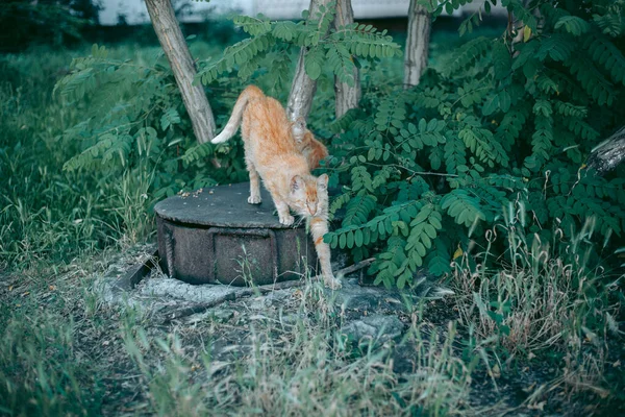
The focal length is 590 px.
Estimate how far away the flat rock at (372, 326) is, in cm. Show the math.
Edge pixels: (340, 329), (404, 325)
Physical size ~ 39.7 cm
Size in pixels = sqrt((404 - 340)**2 + (329 - 325)**2) = 64 px
Distance = focal length * physical size / size in pixels = 590 * 39.7 / 64 = 366.0 cm
